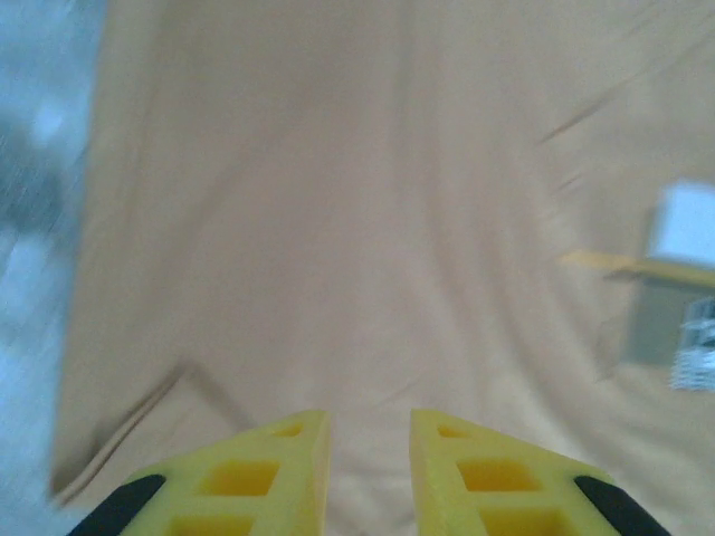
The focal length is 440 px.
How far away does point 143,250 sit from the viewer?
0.626 ft

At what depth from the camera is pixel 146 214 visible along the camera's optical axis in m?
0.190

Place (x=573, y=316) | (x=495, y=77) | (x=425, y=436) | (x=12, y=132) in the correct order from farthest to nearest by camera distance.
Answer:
(x=573, y=316) → (x=495, y=77) → (x=12, y=132) → (x=425, y=436)

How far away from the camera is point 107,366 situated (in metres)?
0.192

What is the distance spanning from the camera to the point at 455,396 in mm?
234

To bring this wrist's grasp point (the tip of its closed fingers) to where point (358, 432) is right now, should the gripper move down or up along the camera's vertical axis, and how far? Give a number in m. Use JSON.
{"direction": "down", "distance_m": 0.049}

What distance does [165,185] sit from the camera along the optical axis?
0.190 metres

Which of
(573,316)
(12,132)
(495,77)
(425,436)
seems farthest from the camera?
(573,316)

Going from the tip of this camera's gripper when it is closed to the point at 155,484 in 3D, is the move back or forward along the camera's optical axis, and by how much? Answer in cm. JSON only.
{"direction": "back", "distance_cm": 3.1}

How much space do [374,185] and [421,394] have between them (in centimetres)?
11.0

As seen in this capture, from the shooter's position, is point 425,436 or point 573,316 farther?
point 573,316

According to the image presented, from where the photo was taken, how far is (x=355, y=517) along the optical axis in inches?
8.96

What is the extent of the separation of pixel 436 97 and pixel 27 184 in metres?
0.184

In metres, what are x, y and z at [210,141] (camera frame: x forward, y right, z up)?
(0.192, -0.067, 0.056)

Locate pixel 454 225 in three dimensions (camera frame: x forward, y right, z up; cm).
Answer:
(22.3, 4.6, 2.2)

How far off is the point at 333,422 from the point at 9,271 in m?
0.157

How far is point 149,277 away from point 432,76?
162 mm

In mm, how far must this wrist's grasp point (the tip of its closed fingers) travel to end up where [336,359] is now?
124

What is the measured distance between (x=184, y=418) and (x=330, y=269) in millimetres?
96

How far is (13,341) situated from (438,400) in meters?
0.197

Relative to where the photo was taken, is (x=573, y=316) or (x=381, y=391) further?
(x=573, y=316)

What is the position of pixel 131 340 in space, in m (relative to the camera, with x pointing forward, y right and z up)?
(0.193, -0.103, -0.032)

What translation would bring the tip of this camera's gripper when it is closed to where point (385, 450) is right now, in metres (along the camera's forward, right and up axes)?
(0.135, 0.011, -0.060)

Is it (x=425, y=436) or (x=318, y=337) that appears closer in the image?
(x=425, y=436)

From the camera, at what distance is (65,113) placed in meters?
0.178

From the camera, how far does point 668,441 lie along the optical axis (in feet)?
0.891

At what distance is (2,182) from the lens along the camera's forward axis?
176 millimetres
